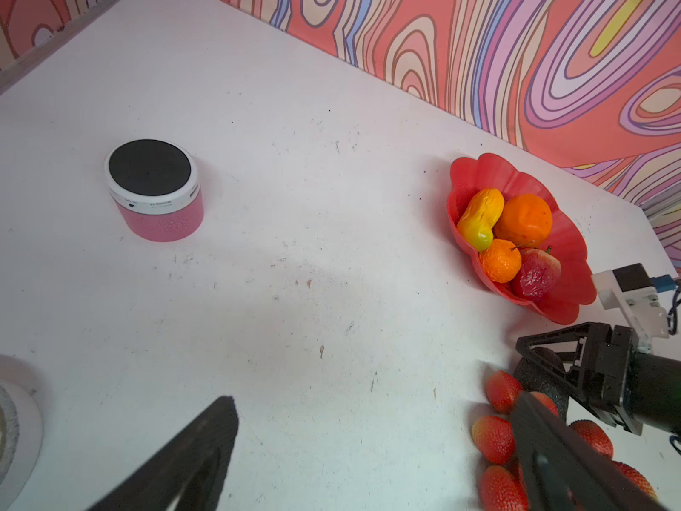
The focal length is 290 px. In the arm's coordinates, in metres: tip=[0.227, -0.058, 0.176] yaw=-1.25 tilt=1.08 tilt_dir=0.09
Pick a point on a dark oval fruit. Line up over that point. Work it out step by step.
Dark oval fruit: pixel (530, 373)
Spot straight below the gripper: (281, 435)
Offset right in the image ≈ 0.248 m
Offset up in the image ≈ 0.052 m
Image right, in the arm's axes = (cos(yaw), sin(yaw)) = (cos(-1.25), sin(-1.25)) = (0.315, -0.949)
Image up, in the arm's axes = (-sin(yaw), cos(yaw)) = (0.949, 0.315)
Move = offset right · image right + offset up · image up = 0.248 · (0.315, -0.949) + 0.052 · (0.949, 0.315) = (0.127, -0.219) m
Goal = tip + move = (0.227, -0.058) + (0.127, -0.219) = (0.354, -0.277) m
Distance to move = √(0.127² + (-0.219)²) = 0.253 m
Lined up before the move (within 0.02 m)? 0.253 ≥ 0.02, so no
